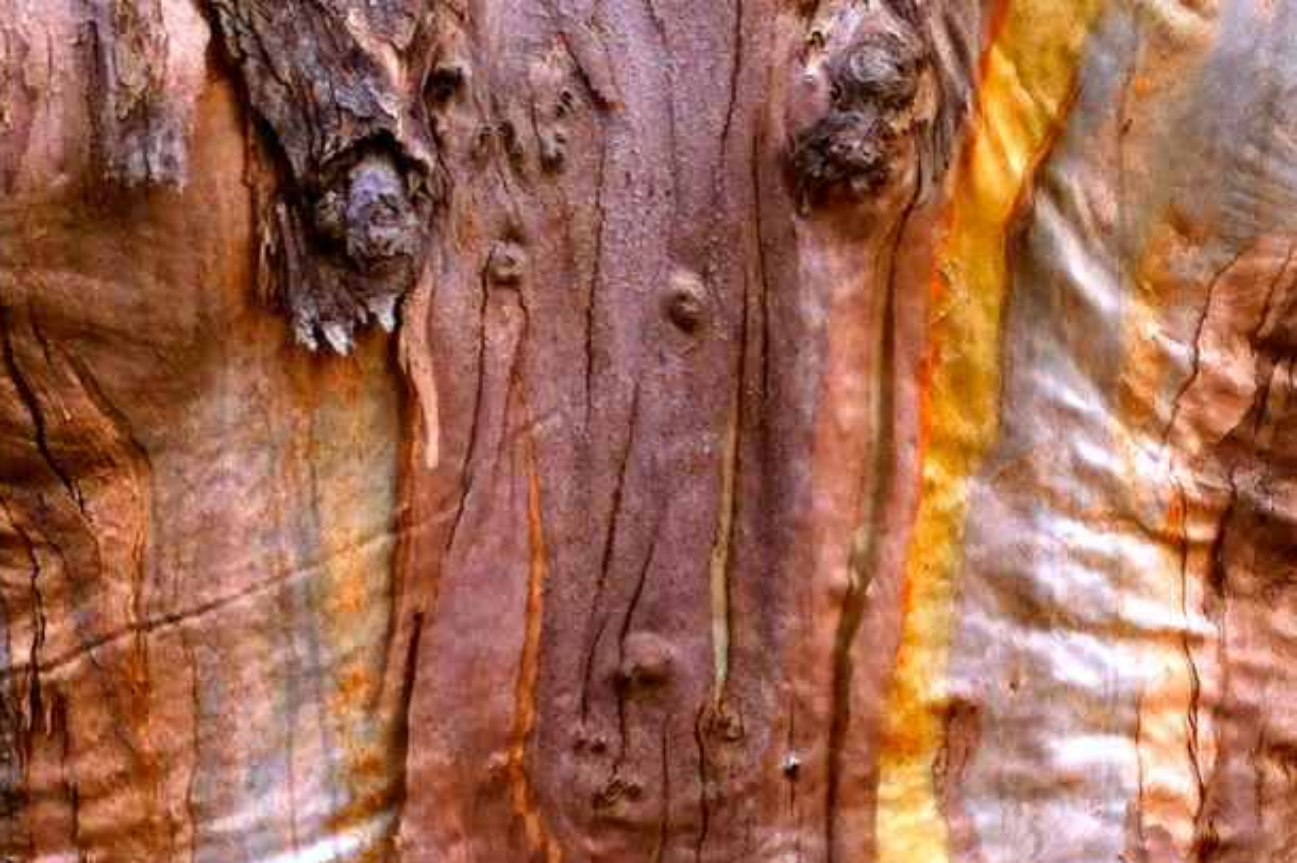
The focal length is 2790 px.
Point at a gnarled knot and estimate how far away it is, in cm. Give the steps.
Pixel: (857, 117)
Opposite edges: (809, 209), (906, 30)
Apparent span = √((906 - 809)² + (209 - 30)²) = 204 px
Physical span ≈ 7.9 cm
Distance = focal length × physical span / apparent span = 2790 × 7.9 / 204 = 108.0 cm
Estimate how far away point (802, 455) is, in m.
1.106
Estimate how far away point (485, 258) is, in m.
1.093
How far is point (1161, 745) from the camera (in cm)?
116.3
